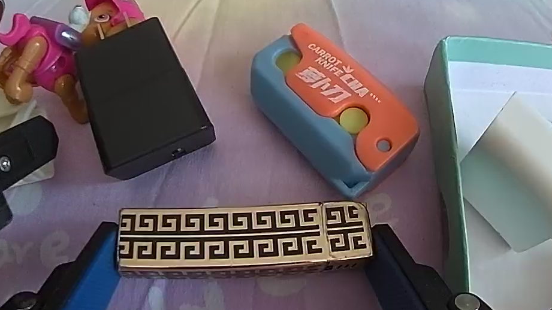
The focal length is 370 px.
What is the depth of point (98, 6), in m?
0.16
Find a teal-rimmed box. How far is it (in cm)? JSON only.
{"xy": [452, 49], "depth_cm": 12.5}
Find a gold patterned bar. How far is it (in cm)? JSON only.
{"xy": [276, 238], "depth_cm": 10.7}
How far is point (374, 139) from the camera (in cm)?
12.0
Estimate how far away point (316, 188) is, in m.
0.14
